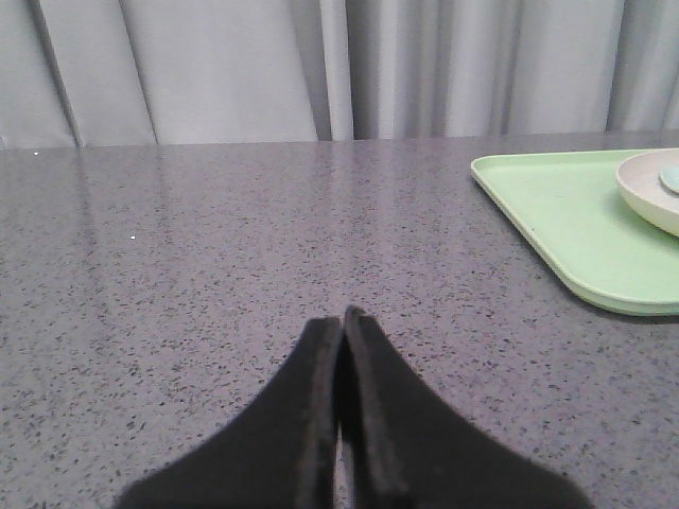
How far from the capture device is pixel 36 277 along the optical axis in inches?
13.01

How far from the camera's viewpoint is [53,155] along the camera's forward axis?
59.9 centimetres

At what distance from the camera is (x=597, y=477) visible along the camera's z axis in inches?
7.17

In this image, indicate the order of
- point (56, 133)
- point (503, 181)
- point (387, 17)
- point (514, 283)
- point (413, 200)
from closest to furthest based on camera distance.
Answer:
1. point (514, 283)
2. point (413, 200)
3. point (503, 181)
4. point (387, 17)
5. point (56, 133)

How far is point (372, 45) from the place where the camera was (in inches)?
23.78

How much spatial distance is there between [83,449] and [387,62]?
508 mm

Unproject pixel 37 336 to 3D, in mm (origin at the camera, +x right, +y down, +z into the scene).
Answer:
(-156, 55, 270)

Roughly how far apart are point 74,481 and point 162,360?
69 millimetres

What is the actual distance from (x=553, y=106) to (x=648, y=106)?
0.11 meters

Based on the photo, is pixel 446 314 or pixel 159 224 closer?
pixel 446 314

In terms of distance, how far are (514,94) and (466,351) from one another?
1.511 ft

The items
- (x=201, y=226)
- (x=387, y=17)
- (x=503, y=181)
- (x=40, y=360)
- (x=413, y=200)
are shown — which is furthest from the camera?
(x=387, y=17)

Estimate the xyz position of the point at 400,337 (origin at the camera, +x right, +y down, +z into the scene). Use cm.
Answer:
(3.0, 5.3, 25.9)

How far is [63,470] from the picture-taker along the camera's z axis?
0.630 ft

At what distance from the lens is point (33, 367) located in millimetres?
248

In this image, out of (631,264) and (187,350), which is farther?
(631,264)

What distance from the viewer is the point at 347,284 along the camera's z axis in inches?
12.18

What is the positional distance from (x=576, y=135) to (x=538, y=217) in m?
0.29

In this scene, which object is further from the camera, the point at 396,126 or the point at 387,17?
the point at 396,126

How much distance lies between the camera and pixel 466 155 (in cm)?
55.4

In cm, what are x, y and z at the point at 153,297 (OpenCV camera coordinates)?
(-10.8, 3.9, 30.2)

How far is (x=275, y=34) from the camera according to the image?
58.4 centimetres

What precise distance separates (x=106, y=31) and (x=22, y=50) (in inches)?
3.77
